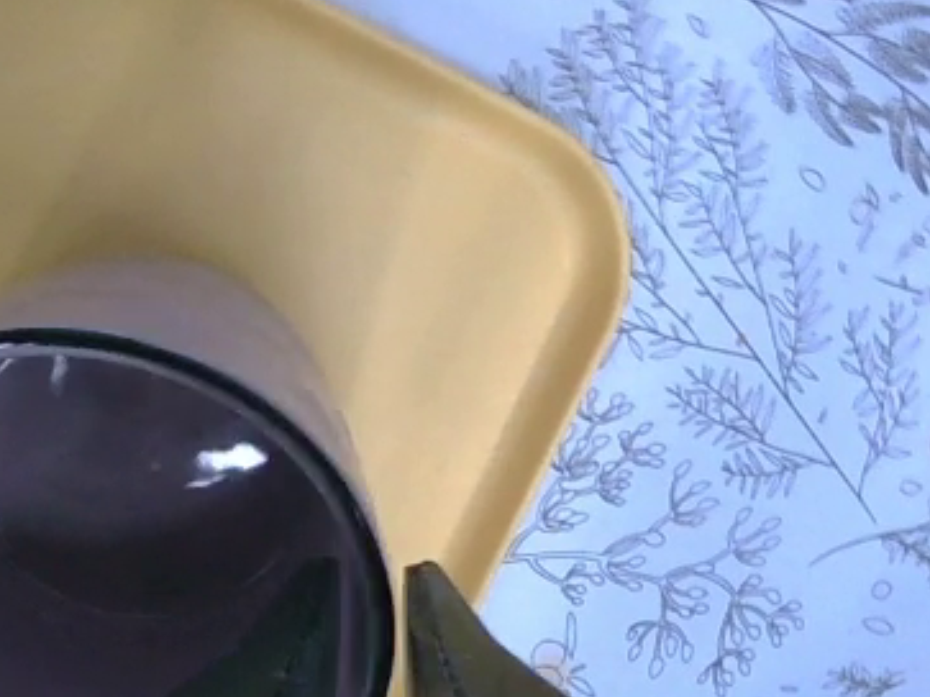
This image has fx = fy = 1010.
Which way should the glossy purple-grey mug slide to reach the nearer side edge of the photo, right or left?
Left

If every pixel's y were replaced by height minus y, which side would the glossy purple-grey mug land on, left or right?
Left

